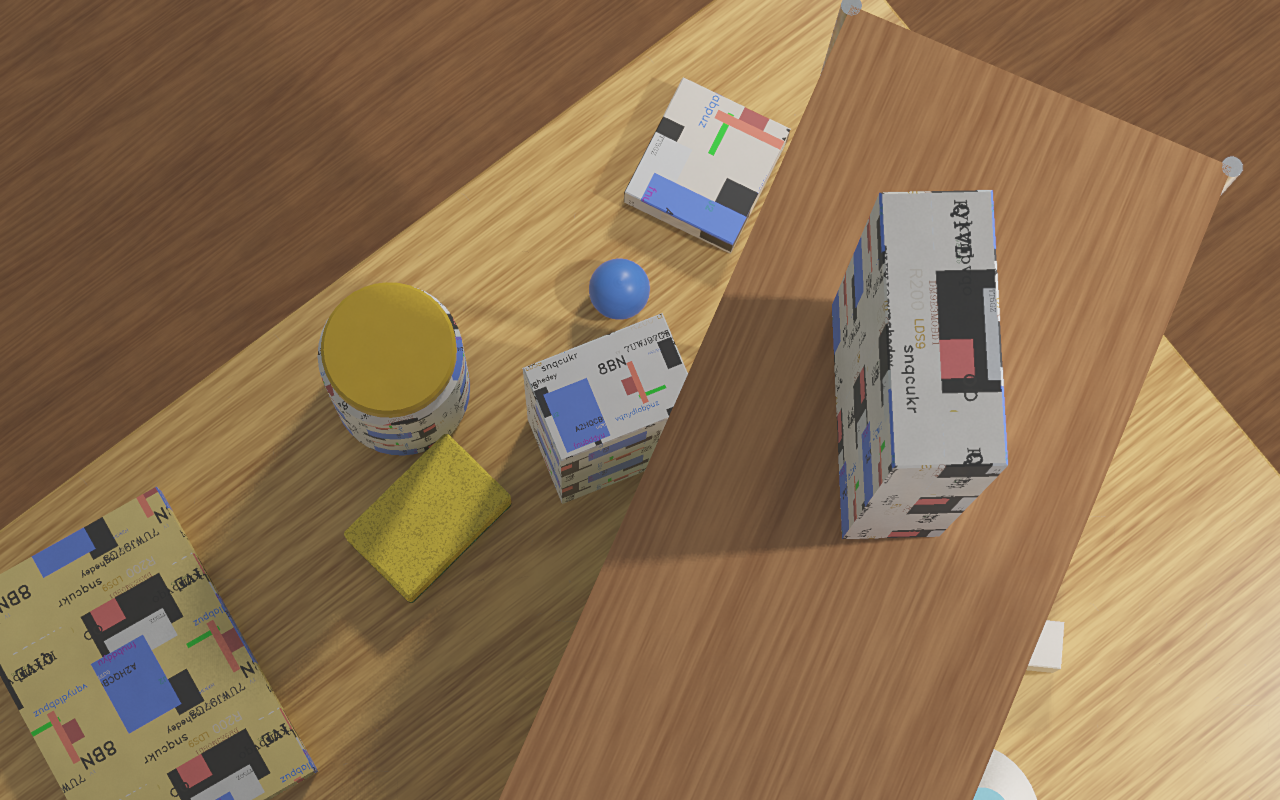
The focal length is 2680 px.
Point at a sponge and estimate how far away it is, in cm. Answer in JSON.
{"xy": [428, 518], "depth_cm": 170.1}
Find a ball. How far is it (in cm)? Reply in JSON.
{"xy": [619, 289], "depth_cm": 172.2}
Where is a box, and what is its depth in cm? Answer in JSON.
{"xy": [604, 405], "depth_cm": 157.6}
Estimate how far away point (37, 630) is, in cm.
169.1
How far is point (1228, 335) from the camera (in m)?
2.74
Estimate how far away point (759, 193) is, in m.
1.76
